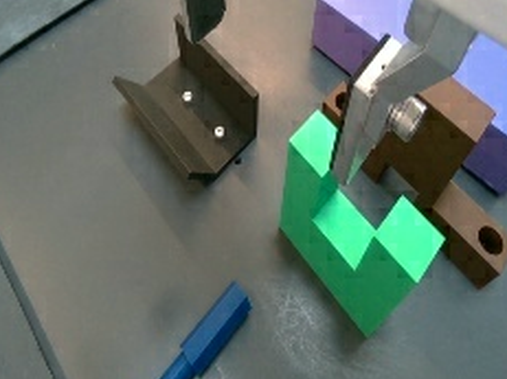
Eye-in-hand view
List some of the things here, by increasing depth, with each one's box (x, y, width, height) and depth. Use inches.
green block: [281, 112, 162, 223], 8.7 in
brown block: [323, 79, 171, 129], 9.3 in
black metal bracket: [114, 15, 145, 165], 14.1 in

